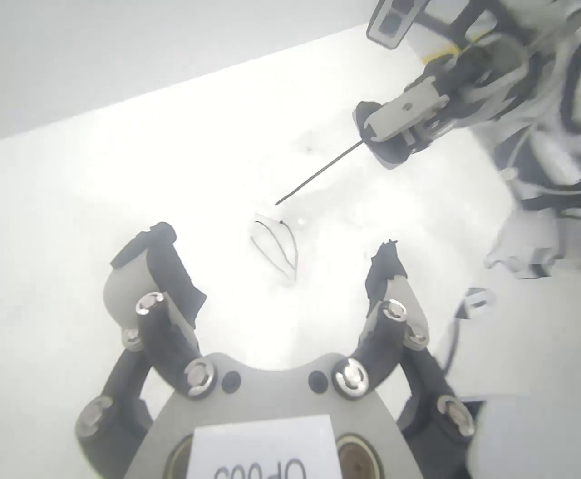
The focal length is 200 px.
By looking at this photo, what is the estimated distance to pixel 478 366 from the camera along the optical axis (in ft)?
4.40

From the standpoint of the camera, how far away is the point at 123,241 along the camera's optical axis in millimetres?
243

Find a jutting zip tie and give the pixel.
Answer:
(319,172)

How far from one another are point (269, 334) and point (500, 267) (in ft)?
7.50

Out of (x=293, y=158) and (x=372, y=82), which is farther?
(x=372, y=82)

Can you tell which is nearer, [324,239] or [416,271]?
[324,239]

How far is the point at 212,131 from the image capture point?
308mm

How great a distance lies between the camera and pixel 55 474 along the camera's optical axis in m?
0.19

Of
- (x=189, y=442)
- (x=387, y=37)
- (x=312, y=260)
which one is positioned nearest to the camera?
(x=189, y=442)

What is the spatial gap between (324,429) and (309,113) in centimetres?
42.9

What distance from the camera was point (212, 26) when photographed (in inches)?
16.55

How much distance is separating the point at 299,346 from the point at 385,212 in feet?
0.94

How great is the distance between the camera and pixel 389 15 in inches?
7.09

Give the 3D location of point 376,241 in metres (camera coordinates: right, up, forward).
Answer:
(0.177, -0.006, 0.366)

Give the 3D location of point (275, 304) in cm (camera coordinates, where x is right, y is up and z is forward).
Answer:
(-0.6, -9.3, 28.5)

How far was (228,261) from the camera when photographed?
0.905ft

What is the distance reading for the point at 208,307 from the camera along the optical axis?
256 millimetres

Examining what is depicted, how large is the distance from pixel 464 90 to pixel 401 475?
0.20 meters
